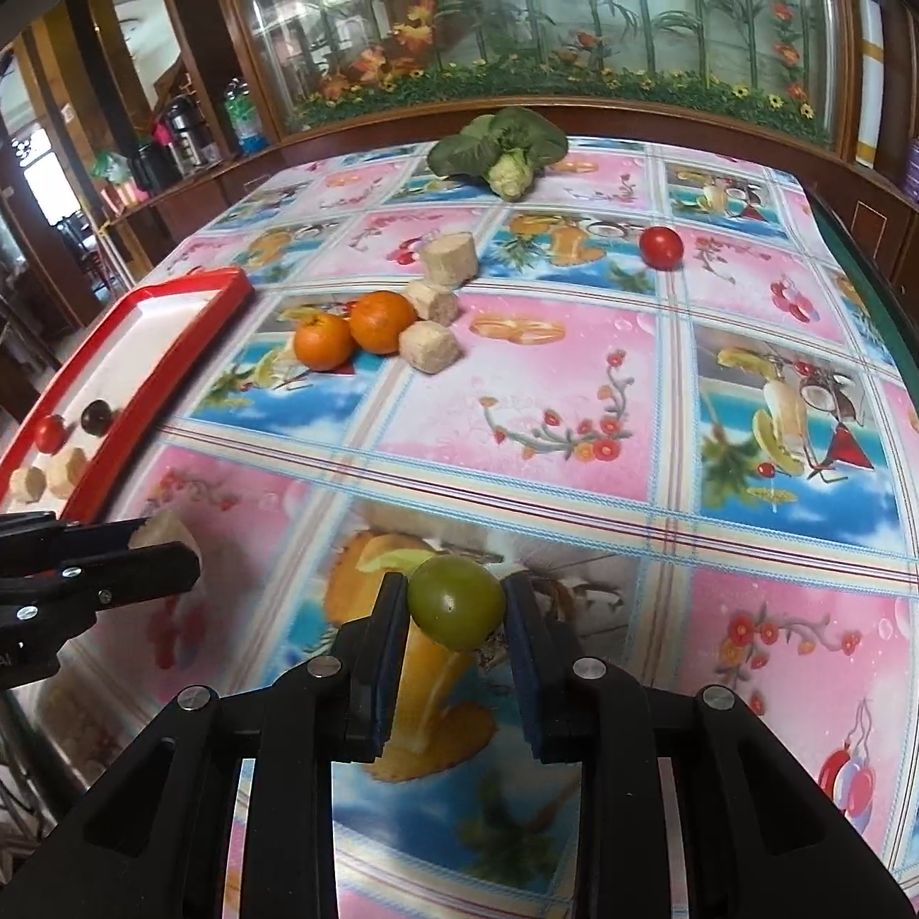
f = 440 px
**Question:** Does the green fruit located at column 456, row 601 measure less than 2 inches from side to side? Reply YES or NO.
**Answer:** YES

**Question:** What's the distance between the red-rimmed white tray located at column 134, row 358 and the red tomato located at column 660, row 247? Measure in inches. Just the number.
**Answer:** 16.9

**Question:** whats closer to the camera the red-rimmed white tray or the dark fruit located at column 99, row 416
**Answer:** dark fruit

